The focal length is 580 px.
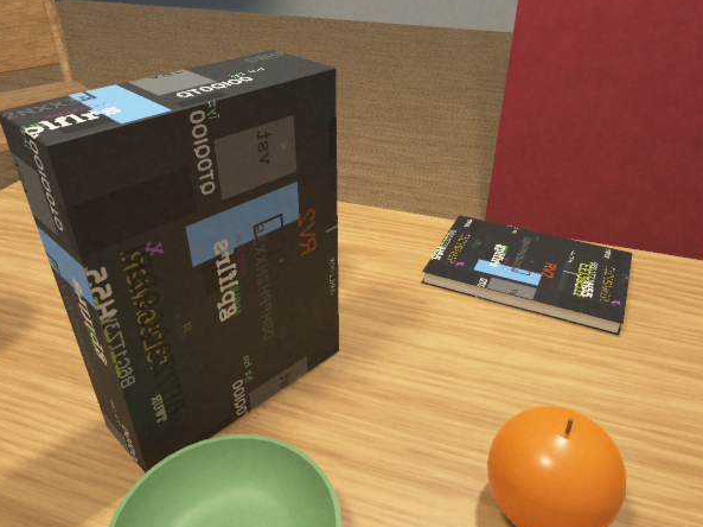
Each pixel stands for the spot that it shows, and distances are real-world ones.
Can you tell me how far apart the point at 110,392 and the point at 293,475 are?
0.398 feet

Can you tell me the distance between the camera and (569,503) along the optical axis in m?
0.30

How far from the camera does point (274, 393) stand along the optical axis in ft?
1.41

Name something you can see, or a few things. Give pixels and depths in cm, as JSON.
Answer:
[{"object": "box", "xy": [190, 237], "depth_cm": 31.7}, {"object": "book", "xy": [534, 272], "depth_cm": 54.2}]

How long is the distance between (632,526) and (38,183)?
0.38 meters

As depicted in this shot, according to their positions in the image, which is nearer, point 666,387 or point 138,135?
point 138,135

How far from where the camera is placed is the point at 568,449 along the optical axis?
30.6cm

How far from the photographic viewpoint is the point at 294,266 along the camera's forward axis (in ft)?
1.28

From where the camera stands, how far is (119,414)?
35.8 centimetres

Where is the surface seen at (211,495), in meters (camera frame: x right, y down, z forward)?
(-0.086, 0.142, 0.353)

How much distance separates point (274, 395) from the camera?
43.0 centimetres

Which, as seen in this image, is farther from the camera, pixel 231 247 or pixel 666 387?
pixel 666 387

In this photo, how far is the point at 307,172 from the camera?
0.36 meters

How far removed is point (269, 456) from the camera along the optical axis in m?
0.36

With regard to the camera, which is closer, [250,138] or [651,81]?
[250,138]

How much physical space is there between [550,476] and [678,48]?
4.942 ft

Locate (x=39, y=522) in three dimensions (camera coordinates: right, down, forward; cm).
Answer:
(-18.6, 15.5, 34.5)

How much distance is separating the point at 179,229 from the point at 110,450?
178 mm
